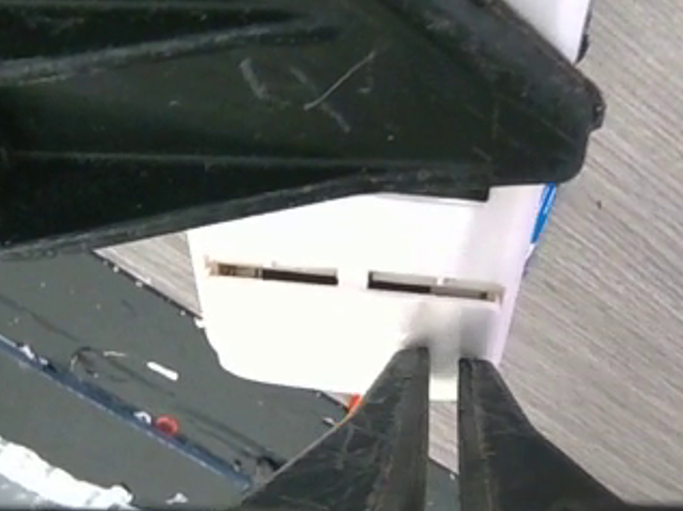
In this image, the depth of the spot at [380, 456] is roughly 0.096 m.
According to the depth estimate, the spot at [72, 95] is 0.102 m from the camera.
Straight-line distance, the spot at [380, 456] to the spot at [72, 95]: 0.055 m.
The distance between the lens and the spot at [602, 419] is 0.328 m.
